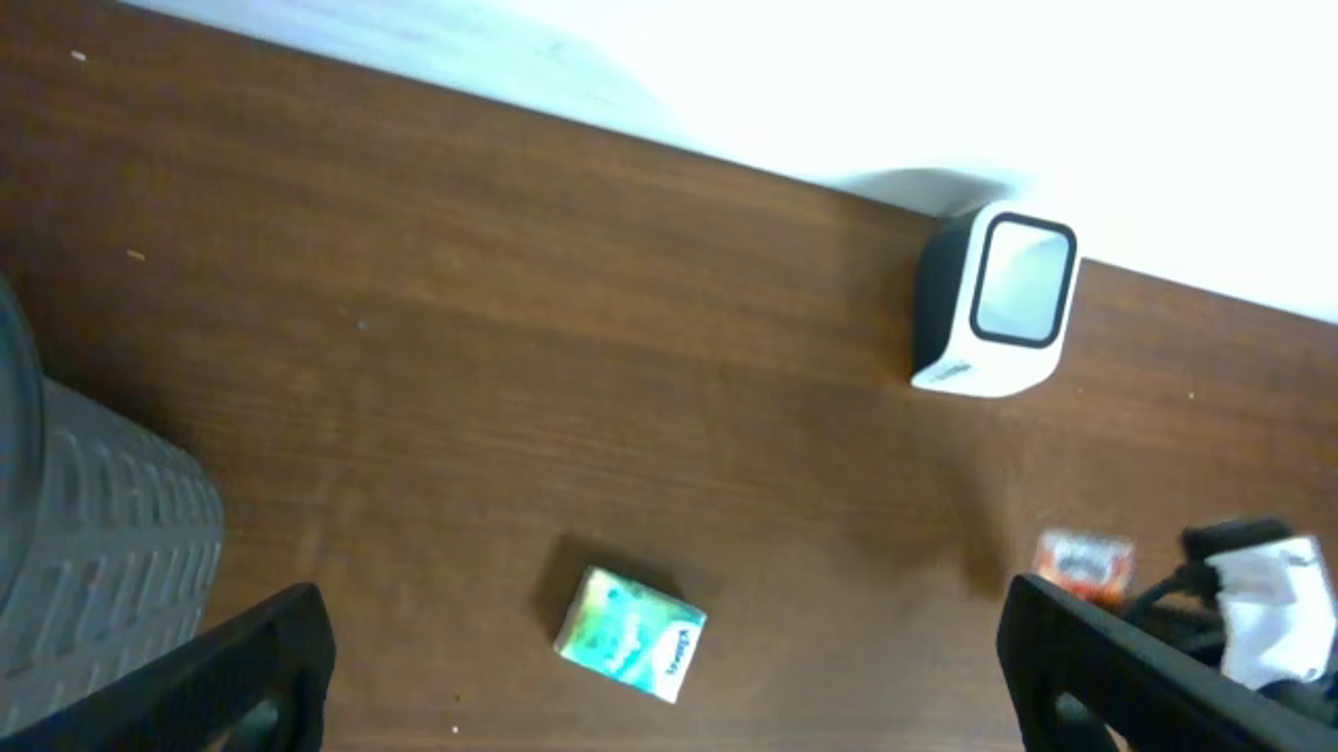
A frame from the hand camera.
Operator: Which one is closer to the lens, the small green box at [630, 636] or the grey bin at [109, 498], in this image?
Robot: grey bin
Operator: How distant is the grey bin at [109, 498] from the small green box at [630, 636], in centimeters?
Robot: 25.6
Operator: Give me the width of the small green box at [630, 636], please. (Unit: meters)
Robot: 0.053
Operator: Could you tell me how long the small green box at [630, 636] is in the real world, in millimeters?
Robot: 77
